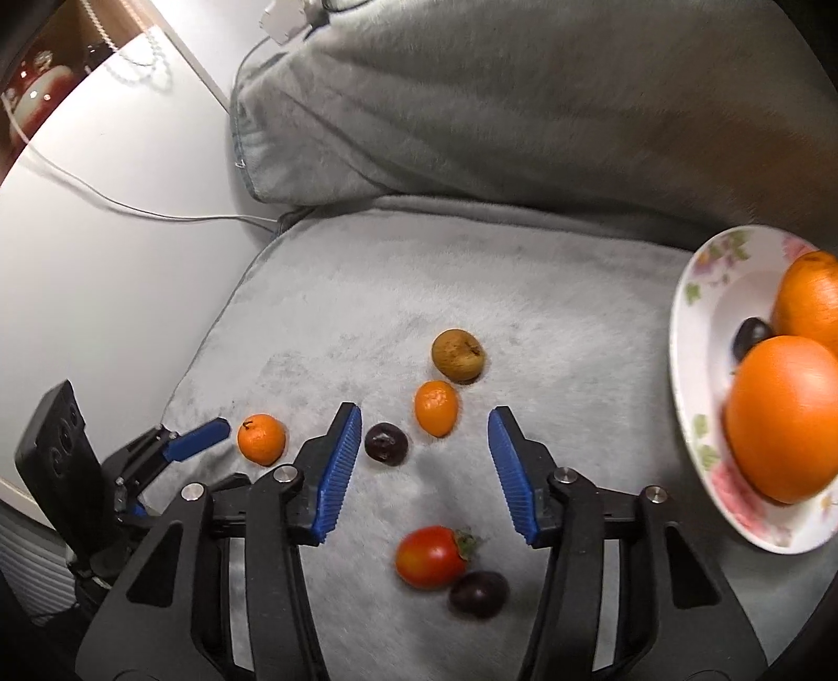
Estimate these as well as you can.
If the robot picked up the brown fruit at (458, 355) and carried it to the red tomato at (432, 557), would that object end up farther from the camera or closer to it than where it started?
Closer.
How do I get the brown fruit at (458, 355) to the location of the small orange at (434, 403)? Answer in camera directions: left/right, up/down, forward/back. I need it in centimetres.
1.2 cm left, 2.3 cm down, 0.5 cm back.
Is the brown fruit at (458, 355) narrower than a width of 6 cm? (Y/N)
Y.
